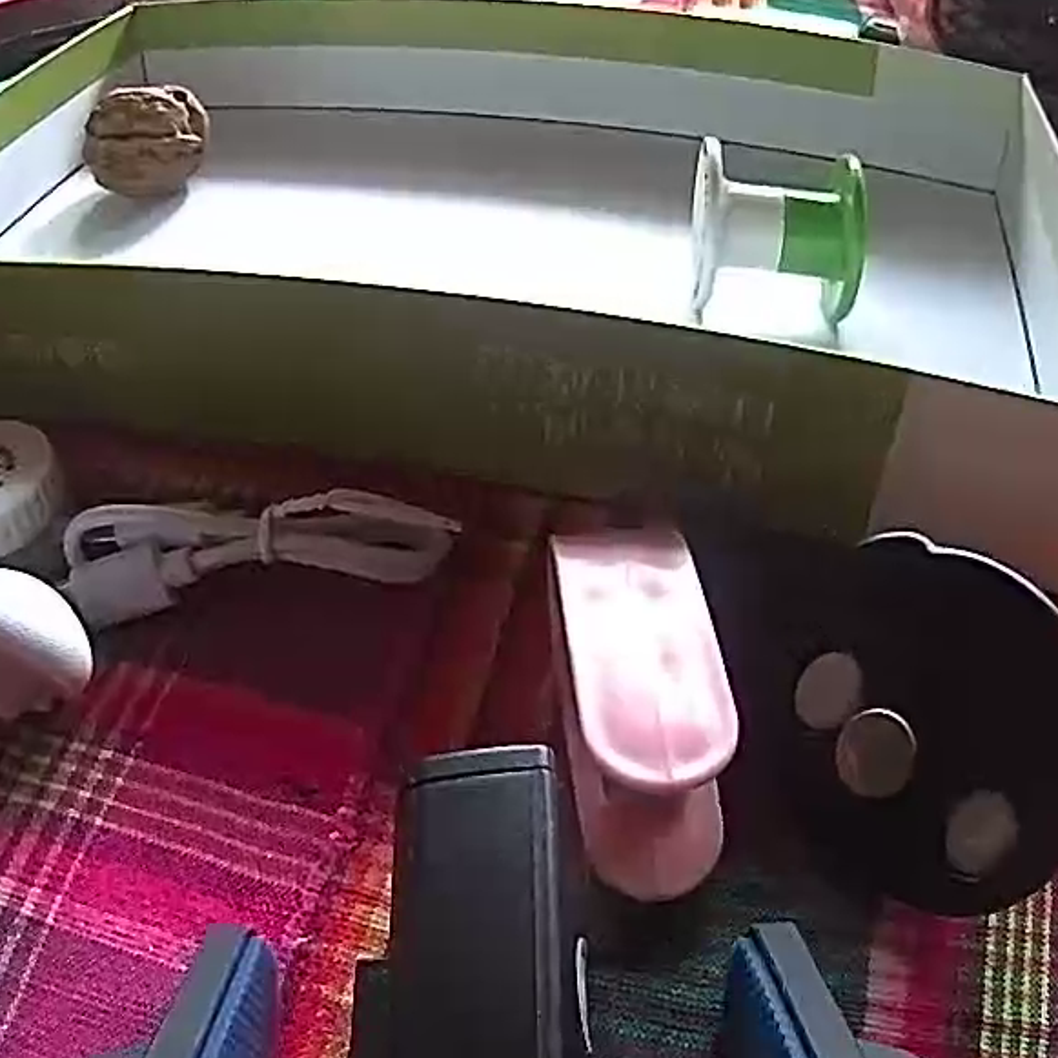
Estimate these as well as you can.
Question: Which side of the green spool at (x=776, y=223), left or right from the camera's view, can a gripper come in from sideways with no risk of bumping the walnut at (x=148, y=135)?
Answer: right

Question: Suppose the robot picks up the walnut at (x=148, y=135), then the green spool at (x=776, y=223). Which way does its hand move between the picks, left or right?
Answer: right

Question: After exchanging the two side halves of this picture, would the right half contain the part of the green-and-white box at (x=314, y=346)?
Answer: yes

Question: Cutting a taut straight cable from the camera to each object, which object, the black paw-shaped disc at (x=942, y=731) or the green spool at (x=776, y=223), gets the longer cable?
Answer: the green spool

Question: Which of the green spool at (x=776, y=223) or the black paw-shaped disc at (x=942, y=731) could the wrist camera touch with a shorter straight move?
Answer: the black paw-shaped disc

